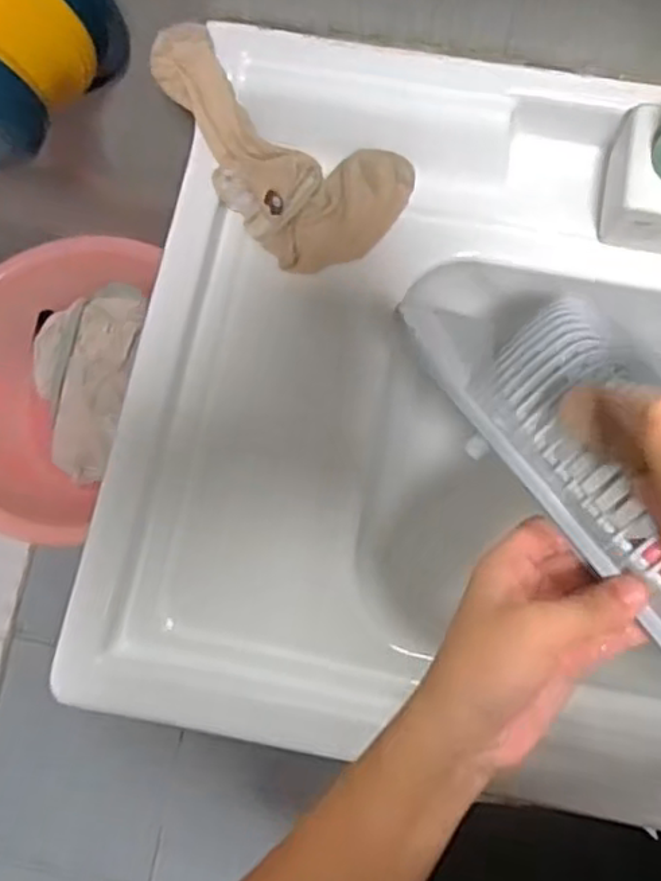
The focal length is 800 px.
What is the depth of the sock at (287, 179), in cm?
55.0
